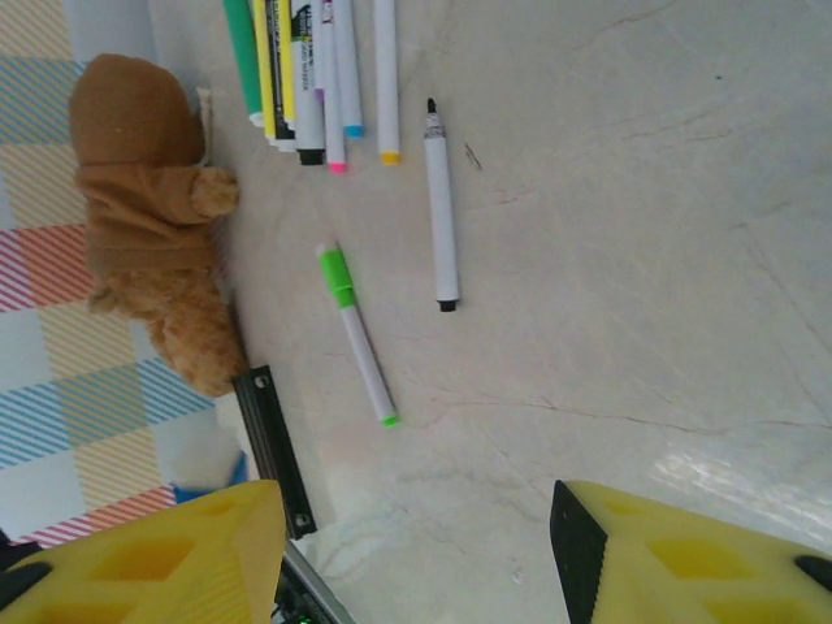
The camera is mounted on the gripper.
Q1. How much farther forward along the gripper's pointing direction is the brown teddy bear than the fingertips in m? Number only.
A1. 0.346

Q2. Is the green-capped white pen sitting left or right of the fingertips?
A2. left

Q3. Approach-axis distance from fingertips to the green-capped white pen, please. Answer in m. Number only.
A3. 0.191

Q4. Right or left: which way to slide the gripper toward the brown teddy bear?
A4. left

